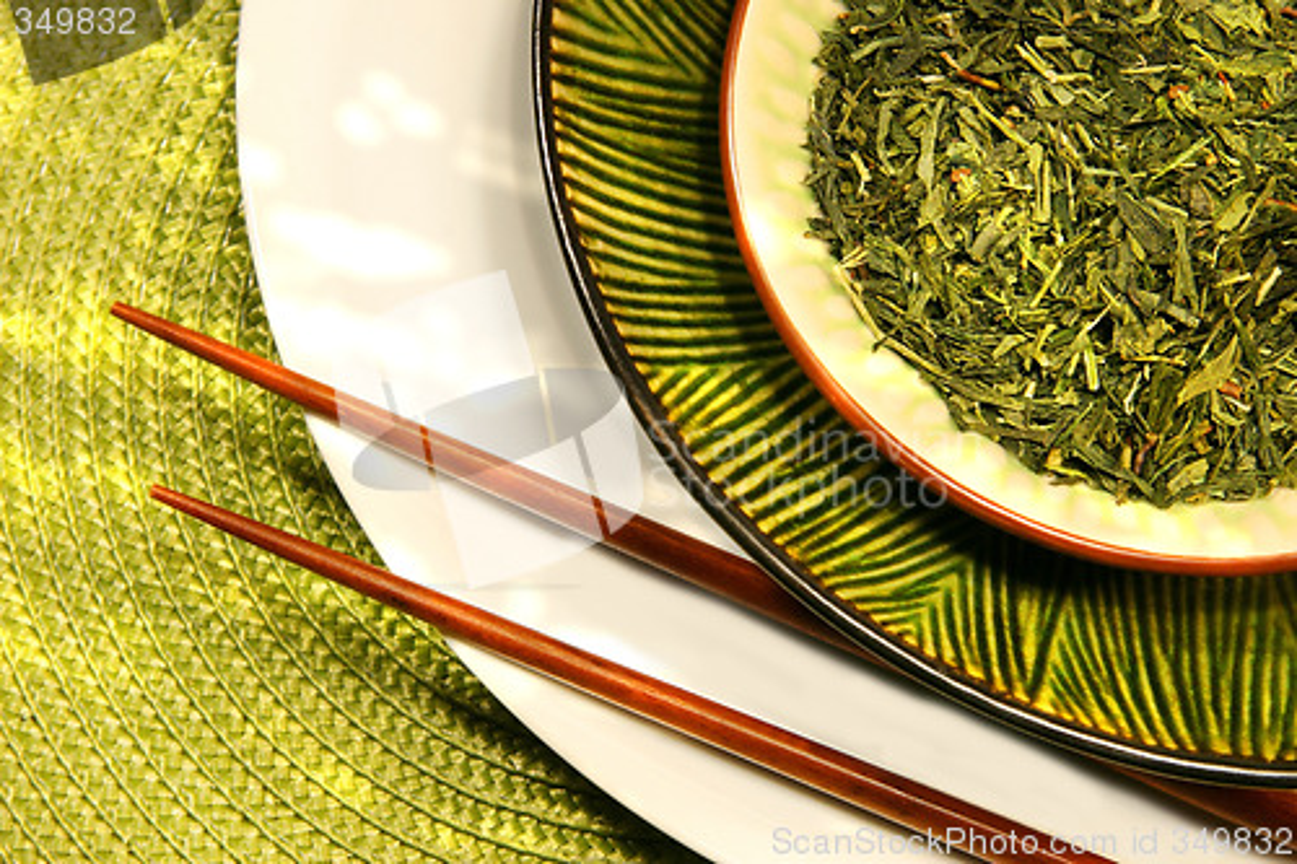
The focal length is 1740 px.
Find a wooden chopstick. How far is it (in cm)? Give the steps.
Position in the image: (673, 704)
Opposite edges: (151, 494), (1101, 860)
Apparent size = √((1101 − 151)² + (860 − 494)²) = 1018 px
Actual size ≈ 15.5 cm
Distance = focal length × actual size / apparent size = 1740 × 15.5 / 1018 = 26.5 cm
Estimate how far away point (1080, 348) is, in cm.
26.4
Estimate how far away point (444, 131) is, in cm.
28.0
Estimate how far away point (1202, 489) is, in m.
0.261
